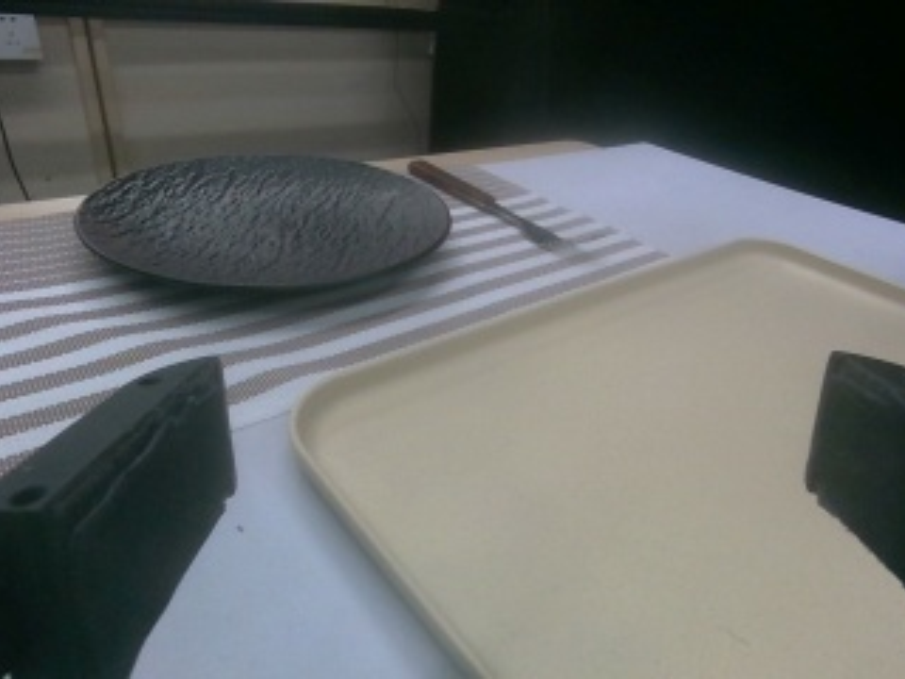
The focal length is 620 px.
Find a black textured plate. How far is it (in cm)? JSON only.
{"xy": [281, 222], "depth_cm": 38.6}
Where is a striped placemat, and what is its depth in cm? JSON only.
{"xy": [9, 326], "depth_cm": 27.2}
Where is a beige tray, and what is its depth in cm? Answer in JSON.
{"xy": [555, 459], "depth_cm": 23.3}
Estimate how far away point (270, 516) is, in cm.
19.9
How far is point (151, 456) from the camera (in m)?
0.071
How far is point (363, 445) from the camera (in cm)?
22.9
